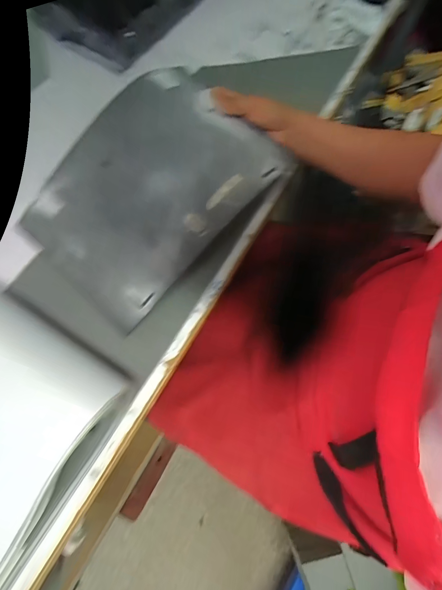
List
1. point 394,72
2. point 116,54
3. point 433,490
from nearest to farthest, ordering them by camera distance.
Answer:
point 433,490, point 116,54, point 394,72

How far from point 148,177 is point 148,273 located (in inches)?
4.73

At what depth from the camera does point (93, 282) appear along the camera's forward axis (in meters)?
0.372

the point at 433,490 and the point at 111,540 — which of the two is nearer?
the point at 433,490

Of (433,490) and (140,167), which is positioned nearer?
(433,490)

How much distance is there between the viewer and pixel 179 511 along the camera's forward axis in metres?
0.975

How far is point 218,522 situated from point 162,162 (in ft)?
3.822

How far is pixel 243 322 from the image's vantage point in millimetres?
484

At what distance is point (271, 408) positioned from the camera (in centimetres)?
38.3

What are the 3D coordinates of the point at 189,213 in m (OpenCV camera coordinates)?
(-0.040, -0.102, 0.342)

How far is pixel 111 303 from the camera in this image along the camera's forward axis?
1.216 ft

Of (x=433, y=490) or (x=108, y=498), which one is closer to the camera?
(x=433, y=490)

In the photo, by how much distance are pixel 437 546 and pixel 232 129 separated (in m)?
0.431

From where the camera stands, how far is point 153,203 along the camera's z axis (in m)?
0.346

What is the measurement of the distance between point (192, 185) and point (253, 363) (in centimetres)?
27.9

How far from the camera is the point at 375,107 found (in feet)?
2.222

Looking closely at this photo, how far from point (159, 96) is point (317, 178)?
24.6cm

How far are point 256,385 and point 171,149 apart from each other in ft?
1.136

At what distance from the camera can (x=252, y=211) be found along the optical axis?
0.412 metres

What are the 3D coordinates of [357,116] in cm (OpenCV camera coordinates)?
(36.3, -47.6, 73.1)

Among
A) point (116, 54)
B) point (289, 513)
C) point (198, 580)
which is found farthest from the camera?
point (198, 580)

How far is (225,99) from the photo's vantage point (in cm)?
37.4

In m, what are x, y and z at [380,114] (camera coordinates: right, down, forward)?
(0.374, -0.423, 0.644)
